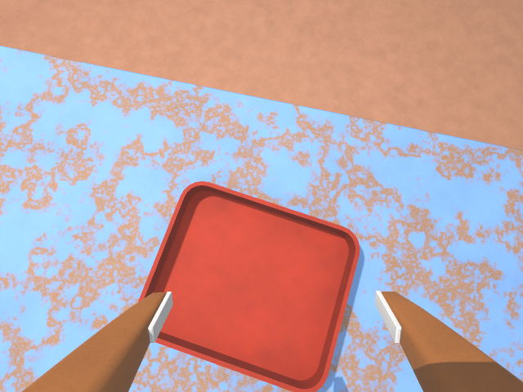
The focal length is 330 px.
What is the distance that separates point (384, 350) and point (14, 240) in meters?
0.478

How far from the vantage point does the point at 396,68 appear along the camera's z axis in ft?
4.940

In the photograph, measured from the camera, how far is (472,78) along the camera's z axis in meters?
1.503

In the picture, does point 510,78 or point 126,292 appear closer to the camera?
point 126,292

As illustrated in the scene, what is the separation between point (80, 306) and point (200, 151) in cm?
24.4

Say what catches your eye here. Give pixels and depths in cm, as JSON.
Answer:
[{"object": "tray", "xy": [253, 286], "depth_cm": 41.2}]

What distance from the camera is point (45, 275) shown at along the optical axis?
412 mm

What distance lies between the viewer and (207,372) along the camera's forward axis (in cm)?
39.1

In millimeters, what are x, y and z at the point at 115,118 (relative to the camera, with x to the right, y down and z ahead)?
(-203, -107, 460)

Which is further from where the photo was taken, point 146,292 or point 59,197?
point 59,197

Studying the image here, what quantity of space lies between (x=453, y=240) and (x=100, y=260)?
45.1cm

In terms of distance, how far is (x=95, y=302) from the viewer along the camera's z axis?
406 mm

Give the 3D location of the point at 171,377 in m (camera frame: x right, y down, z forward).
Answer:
(-0.105, 0.213, 0.390)

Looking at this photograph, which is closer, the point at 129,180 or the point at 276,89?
the point at 129,180

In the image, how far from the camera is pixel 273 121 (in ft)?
1.524

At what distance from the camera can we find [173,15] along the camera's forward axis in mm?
1543

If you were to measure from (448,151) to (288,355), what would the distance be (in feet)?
1.136

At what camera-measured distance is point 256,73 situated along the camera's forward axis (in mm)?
1485
